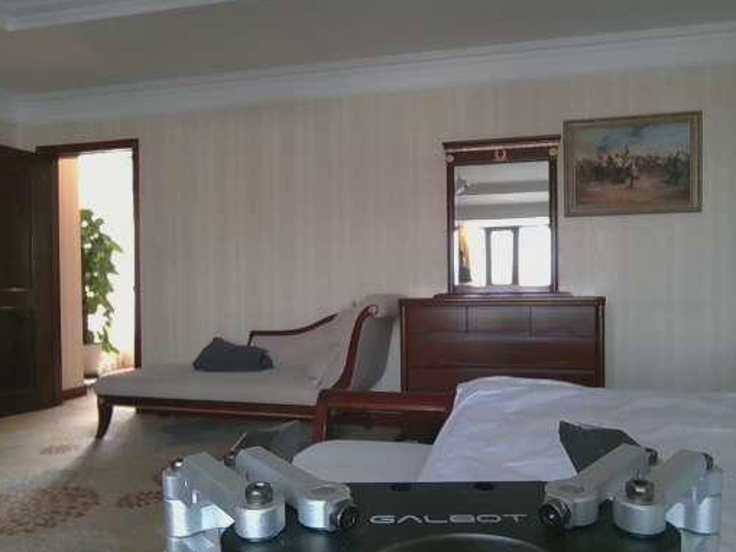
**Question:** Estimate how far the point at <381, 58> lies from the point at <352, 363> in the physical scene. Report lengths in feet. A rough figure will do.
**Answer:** 7 feet

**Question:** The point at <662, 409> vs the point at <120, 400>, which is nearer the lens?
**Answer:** the point at <662, 409>

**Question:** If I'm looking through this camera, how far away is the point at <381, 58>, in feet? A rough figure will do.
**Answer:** 12 feet

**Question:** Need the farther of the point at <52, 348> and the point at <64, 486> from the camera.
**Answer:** the point at <52, 348>

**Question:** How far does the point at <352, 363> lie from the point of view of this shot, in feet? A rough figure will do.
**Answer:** 10 feet

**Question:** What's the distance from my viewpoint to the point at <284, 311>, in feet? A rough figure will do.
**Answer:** 13 feet

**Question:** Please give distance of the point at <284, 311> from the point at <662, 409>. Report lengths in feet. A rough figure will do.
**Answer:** 10 feet

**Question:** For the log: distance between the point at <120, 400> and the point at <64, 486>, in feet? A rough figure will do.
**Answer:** 3 feet

